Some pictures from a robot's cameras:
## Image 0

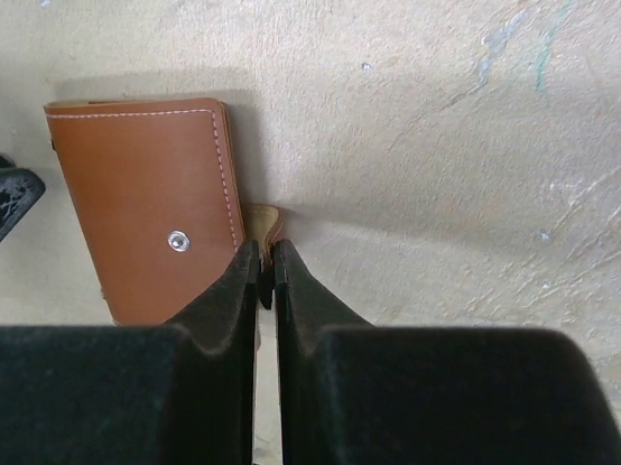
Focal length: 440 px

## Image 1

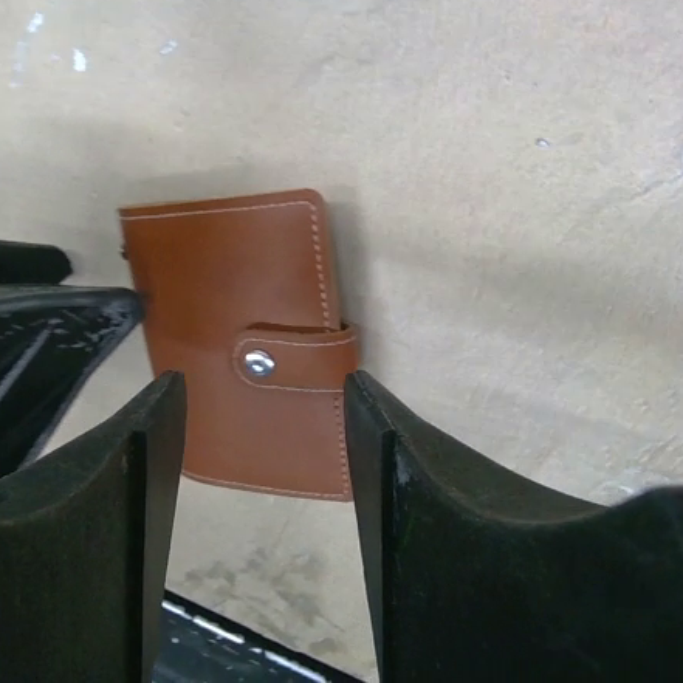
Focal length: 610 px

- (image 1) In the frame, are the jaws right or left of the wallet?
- Right
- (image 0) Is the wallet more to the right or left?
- Left
